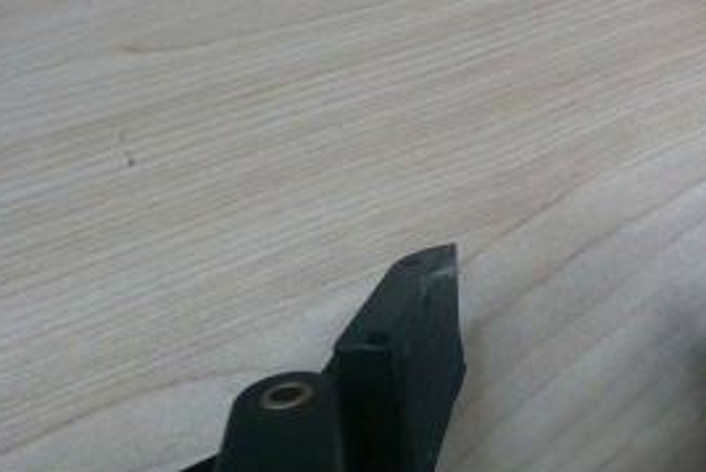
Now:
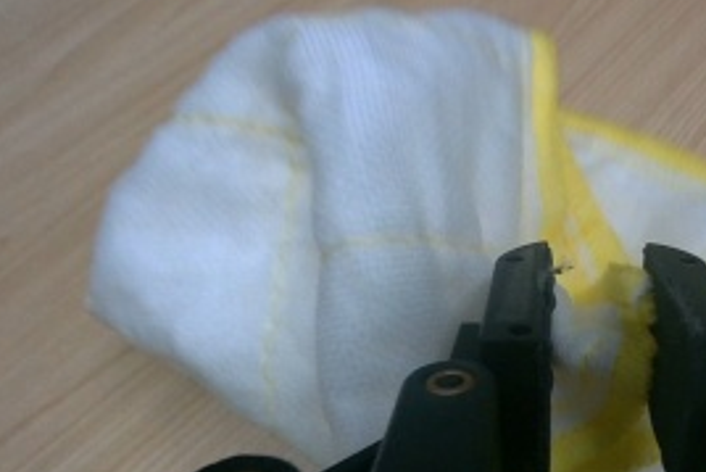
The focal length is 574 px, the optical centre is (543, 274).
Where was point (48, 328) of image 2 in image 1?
out of view
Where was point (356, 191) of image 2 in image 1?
out of view
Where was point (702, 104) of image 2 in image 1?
out of view
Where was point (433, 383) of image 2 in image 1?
on the gripper
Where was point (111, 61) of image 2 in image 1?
out of view
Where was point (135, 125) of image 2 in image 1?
out of view
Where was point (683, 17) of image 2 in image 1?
out of view
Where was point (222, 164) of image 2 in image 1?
out of view
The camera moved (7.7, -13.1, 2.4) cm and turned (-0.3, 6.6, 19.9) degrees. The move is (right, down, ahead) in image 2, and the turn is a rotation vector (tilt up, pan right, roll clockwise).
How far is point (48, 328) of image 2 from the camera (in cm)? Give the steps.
Same point in image 1: out of view, so can't triangulate
Depth by eye ≈ 15.9 cm
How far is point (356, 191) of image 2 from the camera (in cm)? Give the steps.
Same point in image 1: out of view, so can't triangulate
Depth by eye ≈ 10.5 cm
